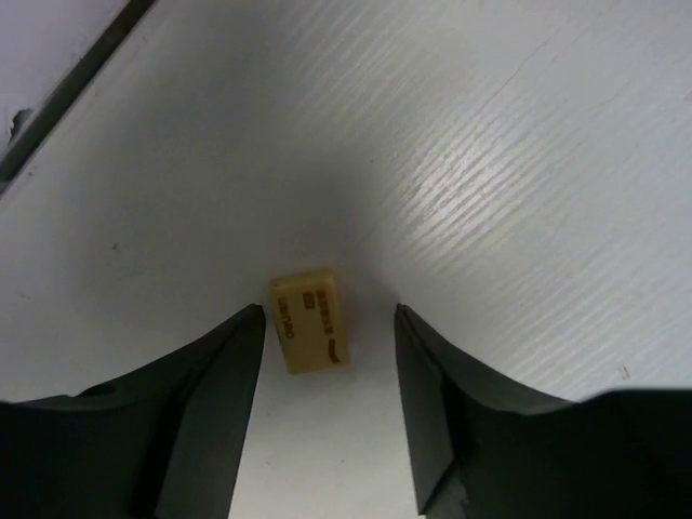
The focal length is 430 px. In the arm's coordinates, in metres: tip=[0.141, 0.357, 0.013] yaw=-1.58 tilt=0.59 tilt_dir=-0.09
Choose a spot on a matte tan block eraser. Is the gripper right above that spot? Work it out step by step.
Matte tan block eraser: pixel (306, 308)
Where the gripper would land: (328, 313)
Gap right in the image ≈ -0.007 m
Gap up in the image ≈ 0.007 m
Image right, in the arm's axes = (cos(yaw), sin(yaw)) = (cos(-1.58), sin(-1.58)) = (-0.009, -1.000)
Image up, in the arm's axes = (-sin(yaw), cos(yaw)) = (1.000, -0.009)
Move = gap right × image right + gap up × image up = -0.007 × (-0.009, -1.000) + 0.007 × (1.000, -0.009) = (0.007, 0.007) m
Goal = tip + move = (0.141, 0.357) + (0.007, 0.007) = (0.148, 0.364) m
Distance to move = √(0.007² + 0.007²) = 0.010 m
Lined up (within 0.02 m)? 0.010 < 0.02, so yes
